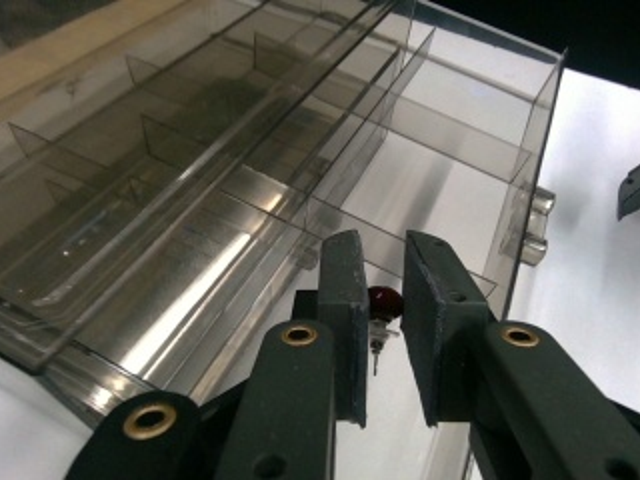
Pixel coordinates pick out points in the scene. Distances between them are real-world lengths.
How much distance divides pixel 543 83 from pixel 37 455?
0.28 m

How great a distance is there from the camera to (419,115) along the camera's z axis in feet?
0.62

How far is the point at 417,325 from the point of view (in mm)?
91

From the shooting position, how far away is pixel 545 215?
15.2 cm

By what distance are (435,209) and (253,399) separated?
0.738 ft

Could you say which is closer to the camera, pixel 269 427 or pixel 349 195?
pixel 269 427

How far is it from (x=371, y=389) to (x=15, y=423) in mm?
143

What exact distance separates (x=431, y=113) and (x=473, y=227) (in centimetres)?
9.6

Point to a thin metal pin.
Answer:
[381, 301]

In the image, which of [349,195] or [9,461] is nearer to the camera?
[9,461]

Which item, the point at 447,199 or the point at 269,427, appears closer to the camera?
the point at 269,427

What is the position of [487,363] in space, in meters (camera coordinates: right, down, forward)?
(0.027, 0.020, 0.068)

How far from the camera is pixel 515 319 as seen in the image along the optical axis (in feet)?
0.72

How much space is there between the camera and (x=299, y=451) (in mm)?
50

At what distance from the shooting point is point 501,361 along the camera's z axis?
2.52 inches

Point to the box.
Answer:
[223, 169]

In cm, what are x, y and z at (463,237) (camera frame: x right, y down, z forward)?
(8.5, -0.2, 25.2)

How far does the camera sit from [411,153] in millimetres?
296

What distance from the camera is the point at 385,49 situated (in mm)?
245
